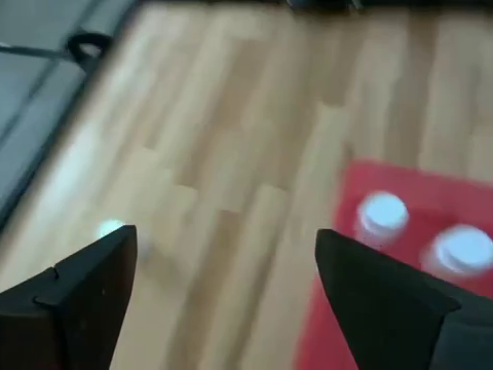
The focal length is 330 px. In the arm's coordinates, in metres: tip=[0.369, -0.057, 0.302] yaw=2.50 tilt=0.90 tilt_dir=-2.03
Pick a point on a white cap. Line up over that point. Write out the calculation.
White cap: pixel (464, 247)
Spot straight below the gripper: (272, 340)
Gap right in the picture ≈ 0.180 m
Gap up in the picture ≈ 0.063 m
Picture right, in the arm's axes = (cos(yaw), sin(yaw)) = (cos(2.50), sin(2.50)) = (-0.801, 0.598)
Picture up, in the arm's axes = (-sin(yaw), cos(yaw)) = (-0.598, -0.801)
Move = gap right × picture right + gap up × picture up = 0.180 × (-0.801, 0.598) + 0.063 × (-0.598, -0.801) = (-0.182, 0.057) m
Target = tip + move = (0.369, -0.057) + (-0.182, 0.057) = (0.187, 0.000) m
Length of the move = √((-0.182)² + 0.057²) = 0.191 m
Lined up already (within 0.02 m)? 0.191 ≥ 0.02, so no
